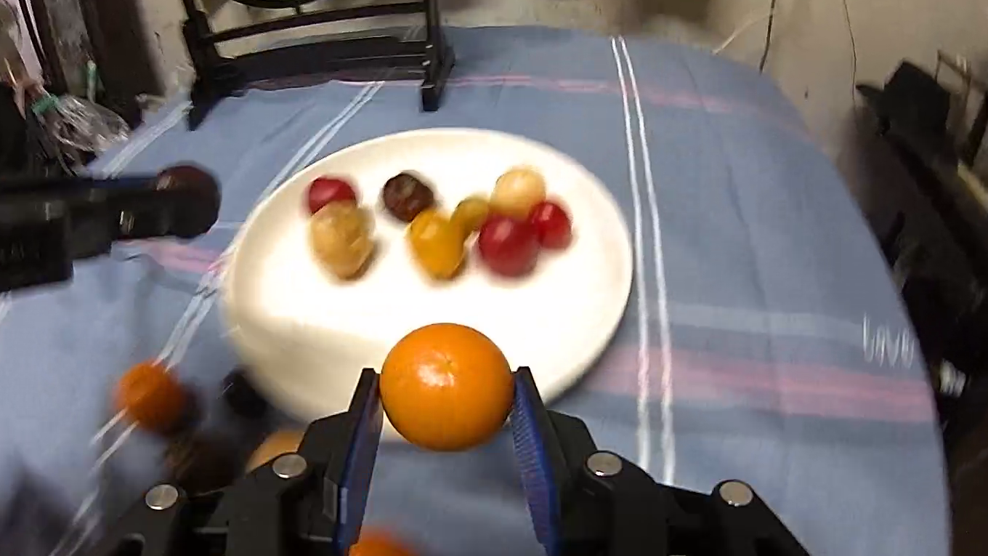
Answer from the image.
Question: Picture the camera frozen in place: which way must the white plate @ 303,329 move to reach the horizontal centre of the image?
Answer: Right

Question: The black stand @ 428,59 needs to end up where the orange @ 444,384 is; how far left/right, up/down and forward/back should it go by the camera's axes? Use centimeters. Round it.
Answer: Right by 2cm, down by 26cm and back by 36cm

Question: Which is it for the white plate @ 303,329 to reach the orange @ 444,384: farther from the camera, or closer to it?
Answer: Closer

